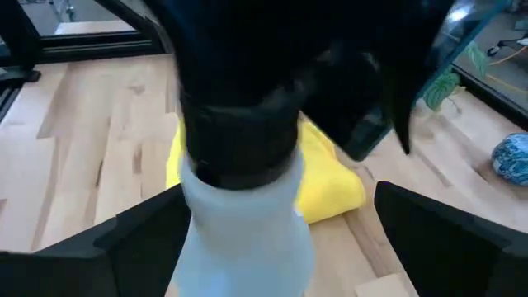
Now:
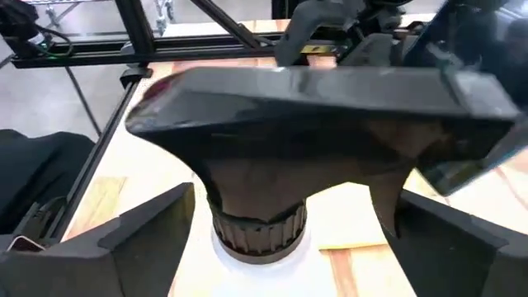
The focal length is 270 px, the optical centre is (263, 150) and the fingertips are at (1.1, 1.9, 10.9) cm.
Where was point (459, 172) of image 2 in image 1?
[369, 132]
